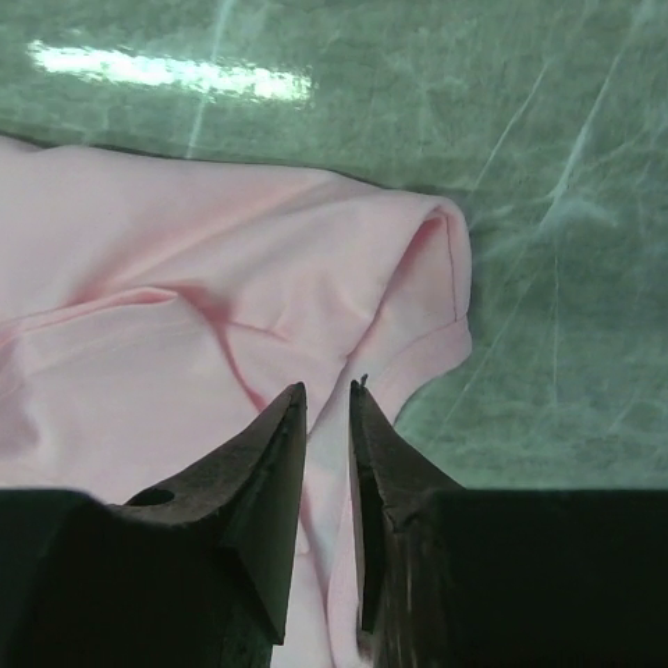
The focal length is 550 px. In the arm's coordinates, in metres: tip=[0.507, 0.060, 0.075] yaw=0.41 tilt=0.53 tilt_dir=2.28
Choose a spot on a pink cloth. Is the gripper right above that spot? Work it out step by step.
Pink cloth: pixel (100, 309)
Going straight down, the gripper lands at: (353, 338)
Error right in the picture ≈ -0.092 m
Error up in the picture ≈ 0.006 m
Picture right, in the arm's axes = (cos(yaw), sin(yaw)) = (cos(0.41), sin(0.41)) = (0.917, 0.399)
Picture up, in the arm's axes = (-sin(yaw), cos(yaw)) = (-0.399, 0.917)
Move = error right × picture right + error up × picture up = -0.092 × (0.917, 0.399) + 0.006 × (-0.399, 0.917) = (-0.087, -0.031) m
Target = tip + move = (0.507, 0.060) + (-0.087, -0.031) = (0.420, 0.029) m
Length of the move = √((-0.087)² + (-0.031)²) = 0.092 m
Lined up (within 0.02 m)? 0.092 ≥ 0.02, so no
